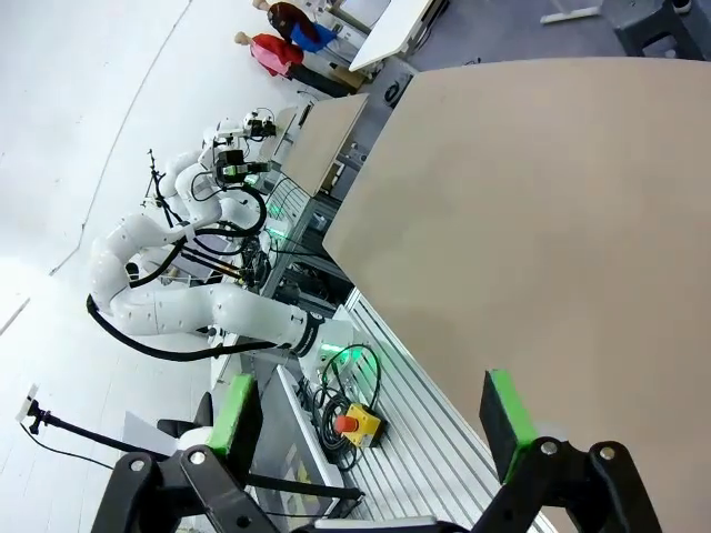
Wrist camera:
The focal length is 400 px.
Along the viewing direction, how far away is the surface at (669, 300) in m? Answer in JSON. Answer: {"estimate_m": 0.33}
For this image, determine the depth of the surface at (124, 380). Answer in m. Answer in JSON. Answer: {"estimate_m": 3.18}
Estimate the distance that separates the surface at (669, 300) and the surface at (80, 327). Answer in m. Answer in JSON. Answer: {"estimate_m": 4.44}
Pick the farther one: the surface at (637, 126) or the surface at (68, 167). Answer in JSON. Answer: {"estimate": "surface at (68, 167)"}
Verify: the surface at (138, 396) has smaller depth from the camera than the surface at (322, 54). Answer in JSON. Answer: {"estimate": true}
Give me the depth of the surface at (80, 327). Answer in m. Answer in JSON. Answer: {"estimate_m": 3.41}
